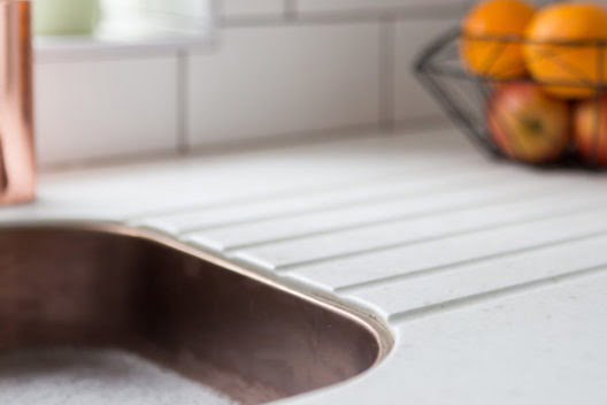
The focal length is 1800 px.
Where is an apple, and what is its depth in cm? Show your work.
Pixel: (528, 123)
Edges: (492, 94), (563, 151)
Span in the image = sqrt((563 - 492)^2 + (151 - 94)^2) = 91 px
True span ≈ 6.8 cm
Depth = focal length * true span / span in the image = 1800 * 6.8 / 91 = 134.5 cm
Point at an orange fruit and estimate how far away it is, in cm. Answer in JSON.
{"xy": [575, 48], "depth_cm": 130.8}
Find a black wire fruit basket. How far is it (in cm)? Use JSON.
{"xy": [600, 98], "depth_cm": 131.9}
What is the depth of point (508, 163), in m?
1.38
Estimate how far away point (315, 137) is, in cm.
149.6
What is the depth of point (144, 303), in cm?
118.2
